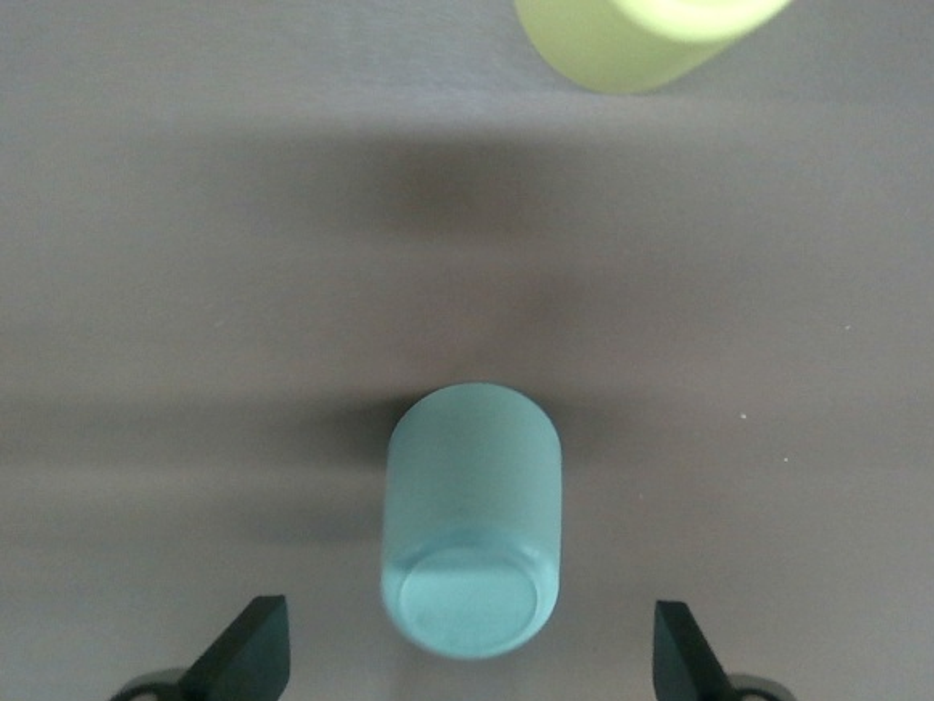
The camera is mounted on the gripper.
**Printing this photo line by line beginning at the top, would the yellow cup at (616, 47) start printing earlier than the light blue cup at (473, 467)? Return JSON.**
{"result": "yes"}

**Suppose the light blue cup at (473, 467) leans over sideways onto the yellow cup at (616, 47). Which side of the light blue cup at (473, 467) should be propped, right or left, camera's view? Return JSON.**
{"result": "right"}

**If I poke the left side of the yellow cup at (616, 47), as seen in the image, does it move closer to the light blue cup at (473, 467)? Return JSON.**
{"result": "no"}

